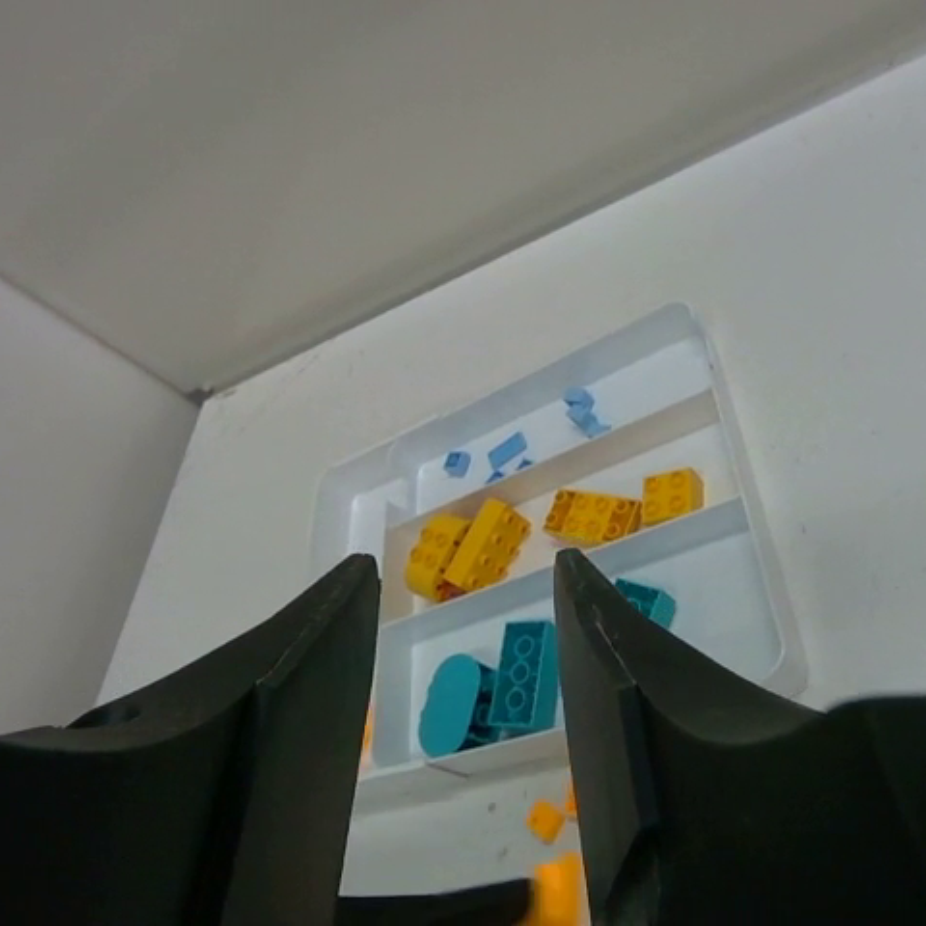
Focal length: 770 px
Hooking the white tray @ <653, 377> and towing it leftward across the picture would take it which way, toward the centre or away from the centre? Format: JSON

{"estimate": "toward the centre"}

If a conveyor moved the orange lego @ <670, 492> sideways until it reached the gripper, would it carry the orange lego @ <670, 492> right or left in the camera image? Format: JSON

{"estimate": "left"}

